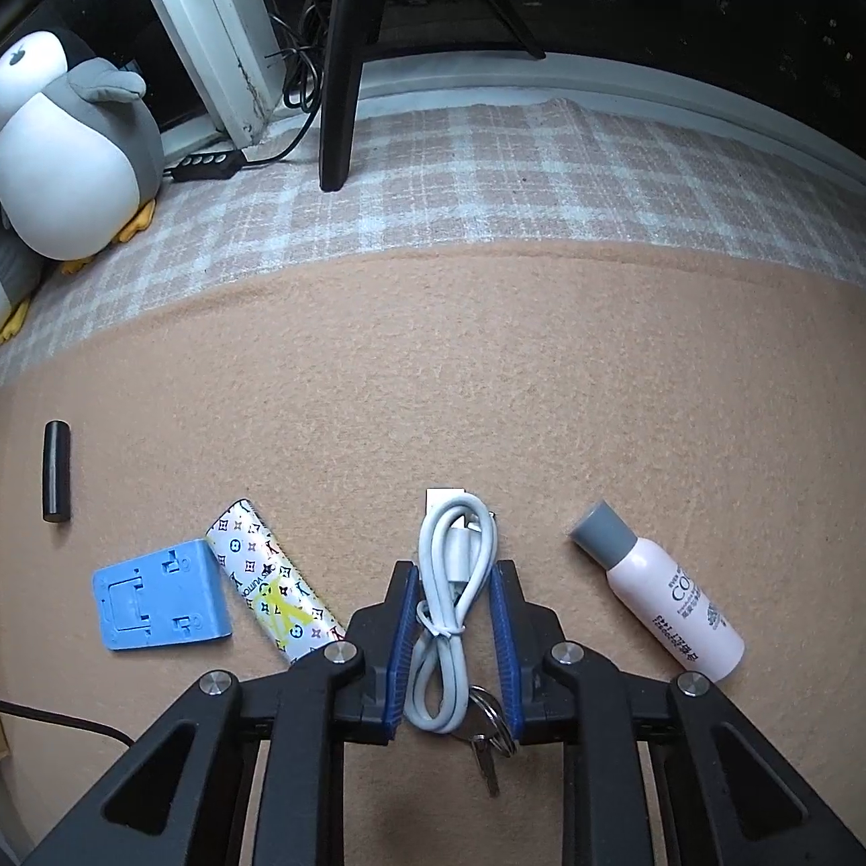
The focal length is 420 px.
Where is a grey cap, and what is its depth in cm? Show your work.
Location: (605, 538)
Edge pixels: (588, 552), (621, 519)
Span in pixels = √((621 − 588)² + (552 − 519)²) = 47 px
Real span ≈ 1.4 cm
Depth = focal length × real span / span in pixels = 420 × 1.4 / 47 = 12.5 cm
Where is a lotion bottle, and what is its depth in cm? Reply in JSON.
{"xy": [646, 576], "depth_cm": 10.8}
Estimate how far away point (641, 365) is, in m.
0.141
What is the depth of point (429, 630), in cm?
10.8
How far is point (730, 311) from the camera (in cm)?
14.6
